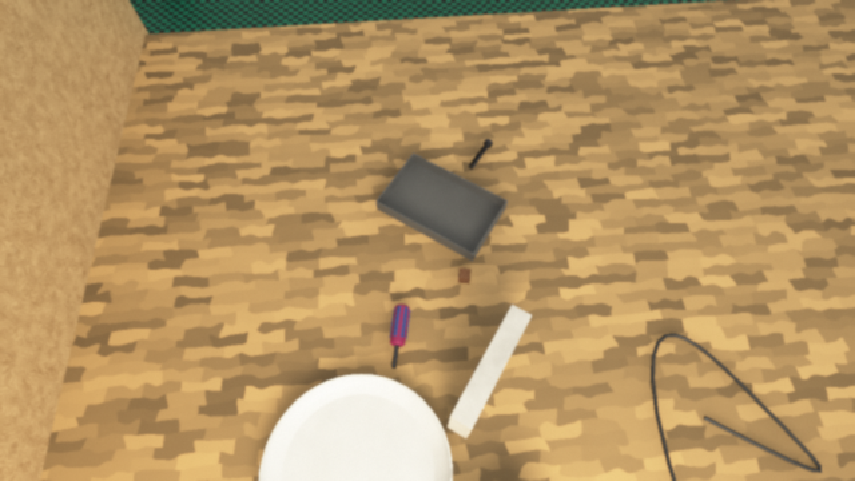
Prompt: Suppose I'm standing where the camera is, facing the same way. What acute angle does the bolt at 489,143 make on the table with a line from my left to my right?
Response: roughly 57 degrees

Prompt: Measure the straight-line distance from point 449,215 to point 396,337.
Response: roughly 0.219 metres

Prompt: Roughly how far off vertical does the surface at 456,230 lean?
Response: roughly 90 degrees

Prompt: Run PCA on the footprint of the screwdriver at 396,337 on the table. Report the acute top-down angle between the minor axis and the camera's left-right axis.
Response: roughly 7 degrees

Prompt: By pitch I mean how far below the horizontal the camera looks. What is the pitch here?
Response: roughly 63 degrees

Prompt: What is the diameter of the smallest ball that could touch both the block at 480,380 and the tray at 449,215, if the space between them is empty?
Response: roughly 0.111 metres

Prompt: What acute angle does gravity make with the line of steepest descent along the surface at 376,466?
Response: roughly 90 degrees

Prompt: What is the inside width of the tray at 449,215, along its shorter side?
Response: roughly 0.106 metres

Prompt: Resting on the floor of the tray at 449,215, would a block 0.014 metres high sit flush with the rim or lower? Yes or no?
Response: yes

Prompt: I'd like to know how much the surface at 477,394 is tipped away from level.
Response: roughly 0 degrees

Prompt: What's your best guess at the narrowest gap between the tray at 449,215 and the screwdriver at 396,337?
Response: roughly 0.115 metres

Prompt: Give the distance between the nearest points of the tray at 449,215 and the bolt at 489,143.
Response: roughly 0.034 metres

